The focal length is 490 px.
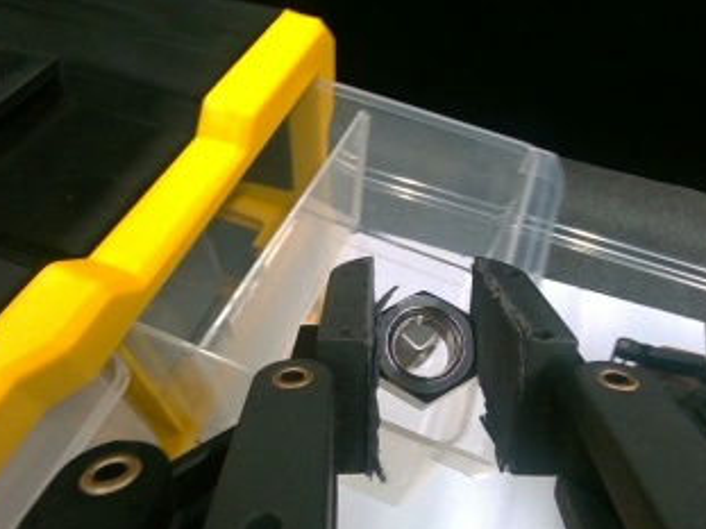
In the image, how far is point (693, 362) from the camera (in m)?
0.301

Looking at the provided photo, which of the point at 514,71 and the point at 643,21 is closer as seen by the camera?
the point at 643,21

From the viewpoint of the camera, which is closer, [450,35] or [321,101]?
[321,101]

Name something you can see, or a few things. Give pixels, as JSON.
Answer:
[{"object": "clear drawer", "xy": [446, 212]}, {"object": "hex nut", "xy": [418, 341]}]

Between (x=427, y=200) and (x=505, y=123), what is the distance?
134.6cm

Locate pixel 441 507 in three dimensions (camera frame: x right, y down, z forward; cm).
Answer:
(6.8, 18.6, 37.2)

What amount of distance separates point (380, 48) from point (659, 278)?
101.9 cm

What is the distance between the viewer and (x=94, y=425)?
121 millimetres

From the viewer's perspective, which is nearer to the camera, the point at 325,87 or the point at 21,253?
the point at 21,253

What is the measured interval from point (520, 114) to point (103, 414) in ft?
4.740

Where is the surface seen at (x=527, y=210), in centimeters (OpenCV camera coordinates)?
(5.9, -1.8, 16.2)

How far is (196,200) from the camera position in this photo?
137 millimetres

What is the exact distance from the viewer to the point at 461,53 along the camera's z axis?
1.281 m

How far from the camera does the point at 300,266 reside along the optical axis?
18.7 centimetres

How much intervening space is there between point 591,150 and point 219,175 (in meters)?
1.483

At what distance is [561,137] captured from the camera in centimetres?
139.4

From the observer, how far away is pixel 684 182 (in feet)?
4.475

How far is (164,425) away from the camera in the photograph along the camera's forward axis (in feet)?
0.589
